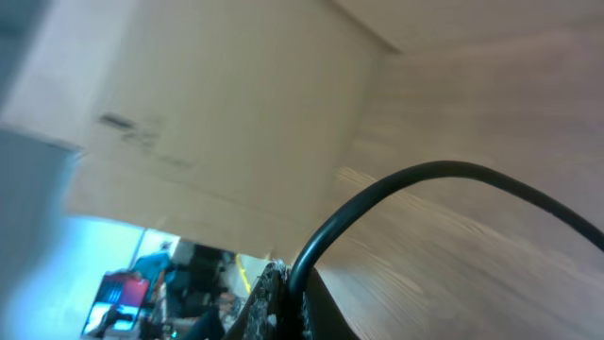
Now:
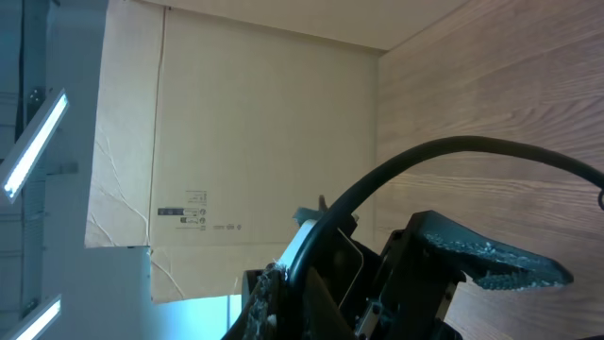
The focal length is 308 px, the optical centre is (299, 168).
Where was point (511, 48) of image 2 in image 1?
[519, 98]
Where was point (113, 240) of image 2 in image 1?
[41, 127]
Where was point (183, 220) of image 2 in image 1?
[125, 137]
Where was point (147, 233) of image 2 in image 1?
[83, 135]
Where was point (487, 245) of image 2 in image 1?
moved
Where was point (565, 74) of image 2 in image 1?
[558, 142]
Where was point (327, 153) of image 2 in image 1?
[304, 128]
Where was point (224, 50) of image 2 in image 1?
out of view
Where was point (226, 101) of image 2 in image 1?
[222, 30]
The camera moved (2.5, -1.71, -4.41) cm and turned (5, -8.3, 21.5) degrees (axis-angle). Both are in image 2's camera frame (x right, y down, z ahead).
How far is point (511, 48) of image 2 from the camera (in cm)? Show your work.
Same point in image 1: (519, 98)
Lens distortion: small
Corrected for the turn = (519, 98) rotated by (-5, 8.3, -21.5) degrees = (544, 29)
Parallax in x = 544 − 511 = 33 px
Pixels from centre = 544 − 299 = 245 px
Depth = (focal length × move right − pixels from centre × move ahead) ÷ parallax = (308 × 2.5 − 245 × (-4.41)) ÷ 33 = (770 − (-1080.45)) ÷ 33 = 1850.45 ÷ 33 = 56.1 cm
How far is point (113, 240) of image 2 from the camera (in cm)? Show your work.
Same point in image 1: (41, 127)
Lens distortion: small
Corrected for the turn = (41, 127) rotated by (-5, 8.3, -21.5) degrees = (115, 236)
Parallax in y = 236 − 240 = -4 px, too small to triangulate
Depth by eye ≈ 79.7 cm
